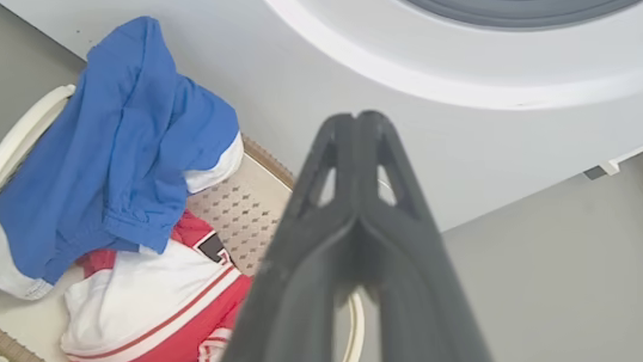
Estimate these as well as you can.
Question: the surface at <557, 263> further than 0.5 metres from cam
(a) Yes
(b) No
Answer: a

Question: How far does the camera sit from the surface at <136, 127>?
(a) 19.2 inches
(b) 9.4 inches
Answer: a

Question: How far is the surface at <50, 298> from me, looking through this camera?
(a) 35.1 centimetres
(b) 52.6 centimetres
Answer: b

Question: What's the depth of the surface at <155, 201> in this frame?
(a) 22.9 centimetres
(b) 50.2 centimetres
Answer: b

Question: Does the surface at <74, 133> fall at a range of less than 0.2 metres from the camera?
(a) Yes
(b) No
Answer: b

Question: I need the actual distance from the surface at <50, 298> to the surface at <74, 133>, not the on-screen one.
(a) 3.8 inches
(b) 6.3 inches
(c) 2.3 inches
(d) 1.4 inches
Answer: b

